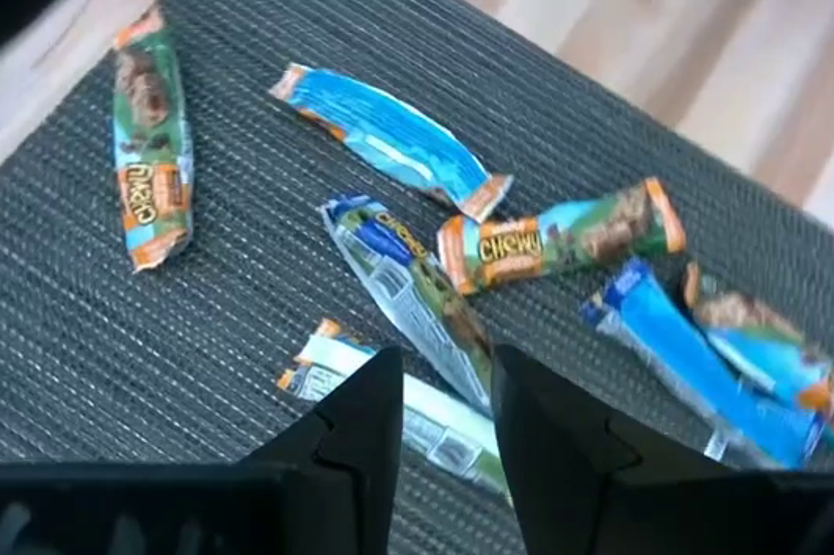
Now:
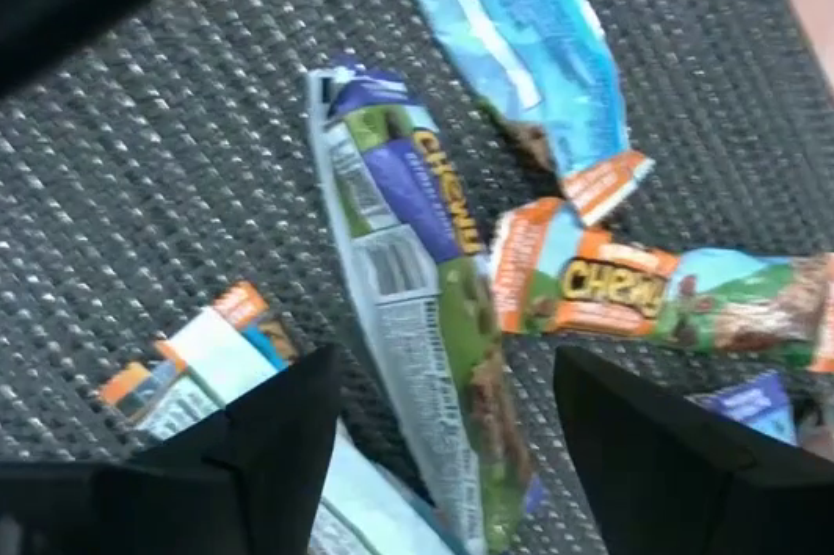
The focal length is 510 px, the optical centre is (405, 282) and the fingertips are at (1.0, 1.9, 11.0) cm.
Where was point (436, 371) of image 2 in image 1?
[429, 320]
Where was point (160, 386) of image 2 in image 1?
[302, 375]
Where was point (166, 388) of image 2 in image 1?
[305, 374]
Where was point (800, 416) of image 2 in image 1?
[680, 292]
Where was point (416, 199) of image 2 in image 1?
[384, 242]
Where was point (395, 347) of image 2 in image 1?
[410, 319]
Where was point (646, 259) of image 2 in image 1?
[517, 226]
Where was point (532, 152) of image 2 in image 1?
[441, 199]
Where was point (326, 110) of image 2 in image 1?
[332, 221]
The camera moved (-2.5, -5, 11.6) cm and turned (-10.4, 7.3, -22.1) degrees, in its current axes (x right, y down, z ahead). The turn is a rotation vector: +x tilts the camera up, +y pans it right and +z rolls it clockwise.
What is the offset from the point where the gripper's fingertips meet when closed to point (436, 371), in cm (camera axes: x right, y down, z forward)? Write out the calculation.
In image 1: (429, 320)
Lens distortion: small
Corrected for the turn = (429, 320) rotated by (10.4, -7.3, 22.1) degrees = (367, 223)
Parallax in y = 223 − 371 = -148 px
Pixels from centre = 223 − 282 = -59 px
Depth = (focal length × move down − pixels from centre × move ahead) ÷ parallax = (510 × (-5) − (-59) × 11.6) ÷ (-148) = (-2550 − (-684.4)) ÷ (-148) = -1865.6 ÷ (-148) = 12.6 cm
Right of the camera = (x − centre x) × depth ÷ focal length = (436 − 405) × 12.6 ÷ 510 = 0.8 cm
Down from the camera = (y − centre y) × depth ÷ focal length = (371 − 282) × 12.6 ÷ 510 = 2.2 cm
Offset = (right, down, depth) − fingertips = (0.8, 2.2, 12.6) − (1.0, 1.9, 11.0) = (-0.2, 0.3, 1.6) cm
Would the fingertips close on that exact spot? maybe
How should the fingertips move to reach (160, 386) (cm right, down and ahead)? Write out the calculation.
In image 1: (302, 375)
Lens distortion: small
Corrected for the turn = (302, 375) rotated by (10.4, -7.3, 22.1) degrees = (224, 226)
Parallax in y = 226 − 386 = -160 px
Pixels from centre = 226 − 282 = -56 px
Depth = (focal length × move down − pixels from centre × move ahead) ÷ parallax = (510 × (-5) − (-56) × 11.6) ÷ (-160) = (-2550 − (-649.6)) ÷ (-160) = -1900.4 ÷ (-160) = 11.9 cm
Right of the camera = (x − centre x) × depth ÷ focal length = (160 − 405) × 11.9 ÷ 510 = -5.7 cm
Down from the camera = (y − centre y) × depth ÷ focal length = (386 − 282) × 11.9 ÷ 510 = 2.4 cm
Offset = (right, down, depth) − fingertips = (-5.7, 2.4, 11.9) − (1.0, 1.9, 11.0) = (-6.7, 0.5, 0.9) cm
Would the fingertips close on that exact spot? no
